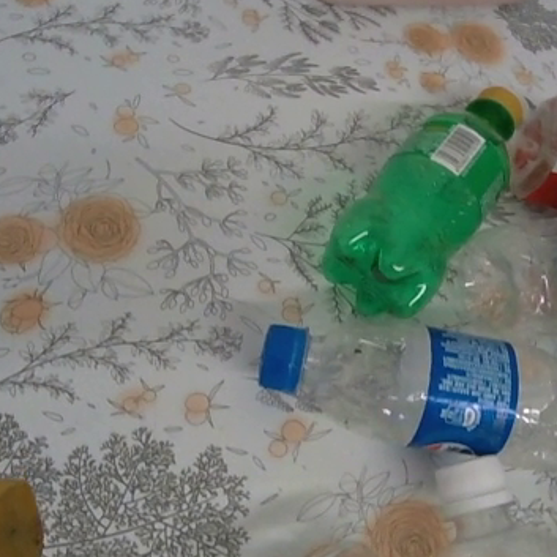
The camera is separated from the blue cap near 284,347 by 276 mm.
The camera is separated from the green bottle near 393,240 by 293 mm.
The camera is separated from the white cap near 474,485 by 268 mm.
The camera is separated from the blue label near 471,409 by 271 mm.
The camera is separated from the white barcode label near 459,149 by 318 mm.
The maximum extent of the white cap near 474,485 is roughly 30 mm.
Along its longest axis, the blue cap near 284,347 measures 30 mm.
